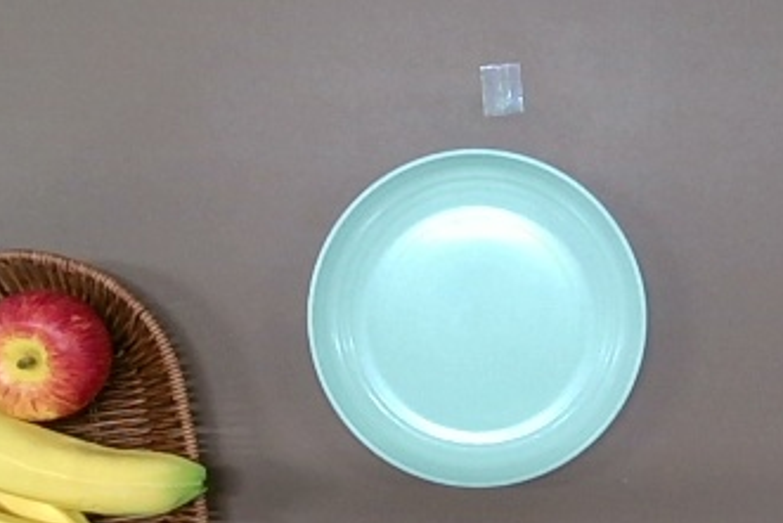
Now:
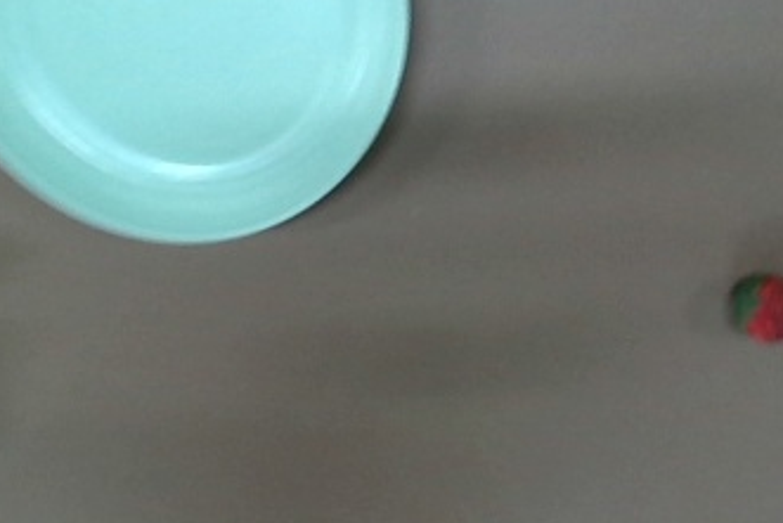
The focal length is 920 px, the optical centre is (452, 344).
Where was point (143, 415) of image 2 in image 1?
out of view
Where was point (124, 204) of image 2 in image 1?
[416, 455]
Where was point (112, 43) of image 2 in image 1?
[426, 342]
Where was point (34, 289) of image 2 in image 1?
[323, 515]
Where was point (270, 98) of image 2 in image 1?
[532, 388]
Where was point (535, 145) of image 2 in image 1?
[720, 437]
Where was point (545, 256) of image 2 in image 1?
[722, 522]
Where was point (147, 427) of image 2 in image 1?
out of view
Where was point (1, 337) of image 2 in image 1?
out of view
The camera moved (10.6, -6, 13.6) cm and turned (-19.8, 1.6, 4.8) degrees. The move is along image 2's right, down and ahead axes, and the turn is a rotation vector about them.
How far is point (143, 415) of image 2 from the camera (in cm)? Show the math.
Same point in image 1: out of view, so can't triangulate
Depth by eye ≈ 47.0 cm
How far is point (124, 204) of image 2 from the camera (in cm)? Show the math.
Same point in image 1: (416, 455)
Lens distortion: small
Without the rotation = (416, 455) rotated by (19.8, -1.6, -4.8) degrees = (385, 137)
Parallax in x = 385 - 124 = 261 px
Pixels from centre = 385 - 452 = -67 px
Depth = (focal length * move right - pixels from centre * move ahead) / parallax = (920 * 10.6 - (-67) * 13.6) / 261 = (9752 - (-911.2)) / 261 = 10663.2 / 261 = 40.9 cm
